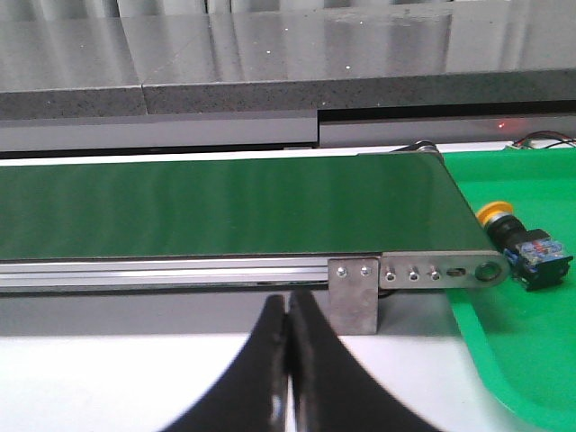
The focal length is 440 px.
Q1. How far is the green tray at (518, 332) from me, looking through this camera? No need to be exact. Don't use digits.
A1. thirty-one centimetres

Q2. How far is the metal bracket at (353, 278) from me, looking through this camera? No need to be exact. Don't use digits.
A2. twenty-nine centimetres

Q3. Give your best guess for how wide the metal bracket at (353, 278) is. No need to be exact. Don't use digits.
A3. three centimetres

Q4. distance from the green tray at (518, 332) to the metal bracket at (353, 278)? No need to be exact. Don't use digits.
A4. thirteen centimetres

